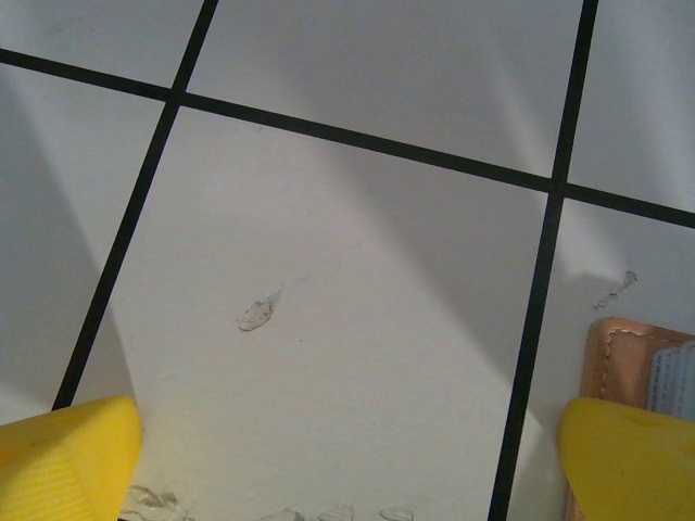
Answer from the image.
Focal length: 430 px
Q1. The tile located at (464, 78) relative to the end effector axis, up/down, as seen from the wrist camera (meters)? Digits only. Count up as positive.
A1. 0.066

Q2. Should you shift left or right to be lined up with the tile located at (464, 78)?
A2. right

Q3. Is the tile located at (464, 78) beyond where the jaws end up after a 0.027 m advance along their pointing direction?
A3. yes

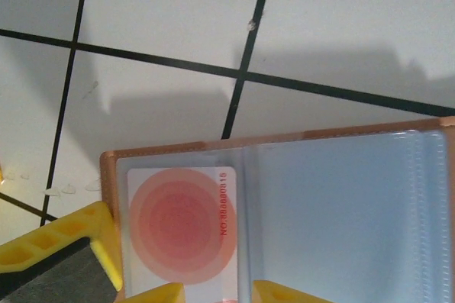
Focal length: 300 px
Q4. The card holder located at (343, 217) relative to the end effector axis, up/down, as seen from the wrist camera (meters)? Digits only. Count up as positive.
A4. 0.007

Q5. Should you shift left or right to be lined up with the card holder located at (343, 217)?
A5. right

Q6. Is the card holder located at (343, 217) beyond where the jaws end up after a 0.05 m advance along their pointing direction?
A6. no

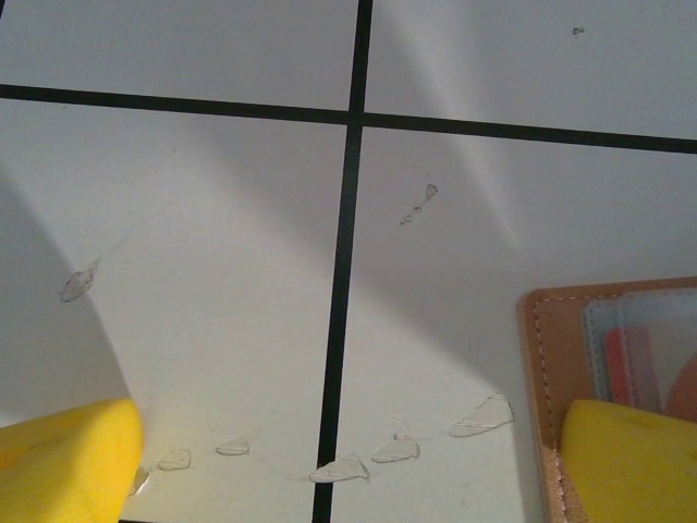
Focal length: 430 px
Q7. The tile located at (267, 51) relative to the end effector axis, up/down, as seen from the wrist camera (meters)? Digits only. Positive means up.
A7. 0.072

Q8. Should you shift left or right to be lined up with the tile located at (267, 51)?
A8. left

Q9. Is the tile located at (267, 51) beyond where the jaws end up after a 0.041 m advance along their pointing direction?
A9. yes

